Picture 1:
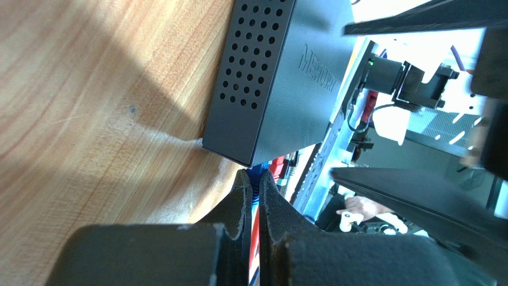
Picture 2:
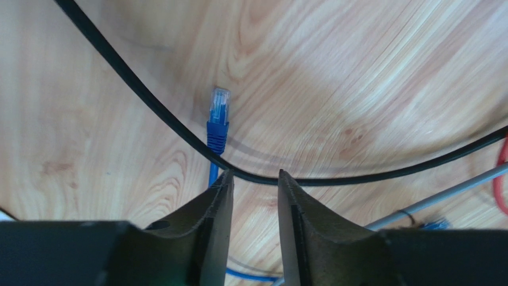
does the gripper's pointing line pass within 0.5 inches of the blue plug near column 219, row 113 No.
